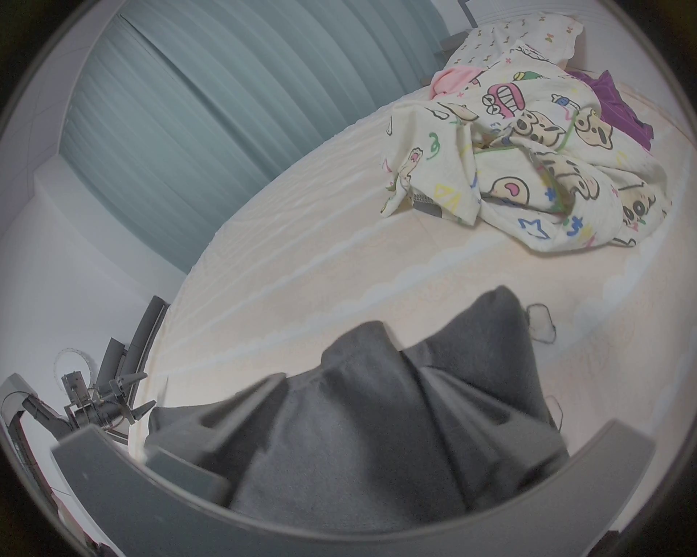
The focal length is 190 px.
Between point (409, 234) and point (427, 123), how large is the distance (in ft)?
0.293

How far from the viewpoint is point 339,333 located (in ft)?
0.447

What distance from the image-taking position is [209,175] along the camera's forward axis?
1169mm

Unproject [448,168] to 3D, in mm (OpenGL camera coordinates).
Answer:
(66, 73, -105)

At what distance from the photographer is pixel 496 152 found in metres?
0.097

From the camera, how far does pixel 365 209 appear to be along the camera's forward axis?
21.4 centimetres

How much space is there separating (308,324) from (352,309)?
1.74 inches

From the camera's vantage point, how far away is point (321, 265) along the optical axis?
19.7 centimetres

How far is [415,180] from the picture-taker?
13.0cm

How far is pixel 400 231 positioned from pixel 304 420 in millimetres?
163

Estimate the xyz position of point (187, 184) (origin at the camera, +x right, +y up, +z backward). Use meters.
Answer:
(-1.369, 0.799, -1.182)

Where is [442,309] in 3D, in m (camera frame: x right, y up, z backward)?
(0.056, -0.018, -0.104)

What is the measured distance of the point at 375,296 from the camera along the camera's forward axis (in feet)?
0.451

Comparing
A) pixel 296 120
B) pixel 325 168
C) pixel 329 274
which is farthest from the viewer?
pixel 296 120

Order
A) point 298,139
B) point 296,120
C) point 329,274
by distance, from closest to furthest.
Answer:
point 329,274 → point 296,120 → point 298,139

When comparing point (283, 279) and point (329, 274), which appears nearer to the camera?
point (329, 274)

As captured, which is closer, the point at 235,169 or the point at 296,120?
the point at 296,120

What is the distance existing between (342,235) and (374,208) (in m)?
0.047

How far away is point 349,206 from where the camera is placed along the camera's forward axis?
240 millimetres

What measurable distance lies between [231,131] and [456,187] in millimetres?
1560

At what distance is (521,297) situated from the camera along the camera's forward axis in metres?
0.080

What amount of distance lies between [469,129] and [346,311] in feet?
0.556

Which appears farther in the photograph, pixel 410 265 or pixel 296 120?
pixel 296 120
